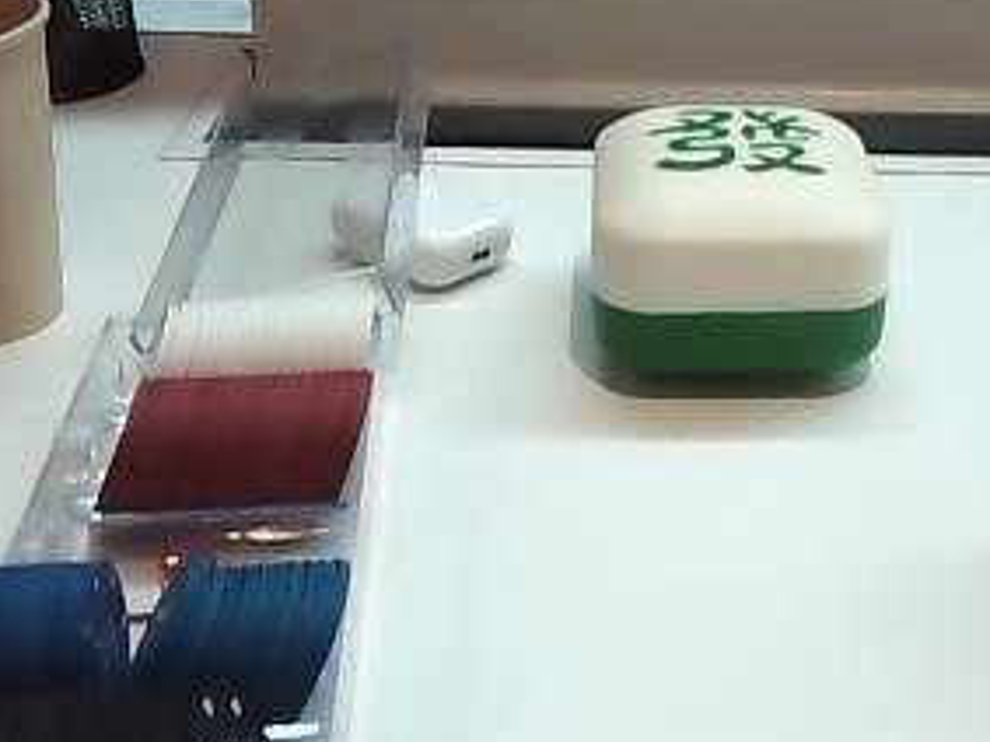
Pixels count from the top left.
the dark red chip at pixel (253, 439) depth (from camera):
37.9 centimeters
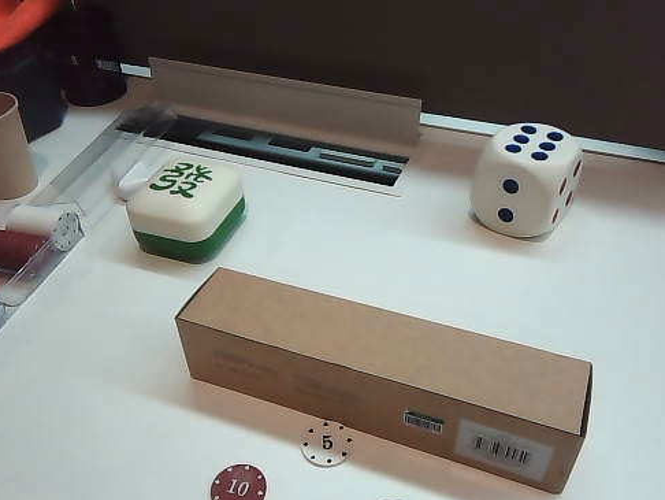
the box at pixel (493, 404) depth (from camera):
39.7 centimeters
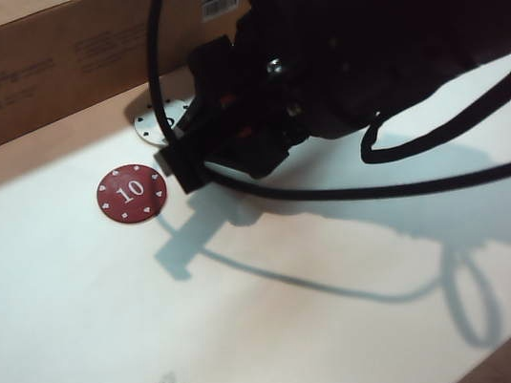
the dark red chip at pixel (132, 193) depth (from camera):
24.3 centimeters
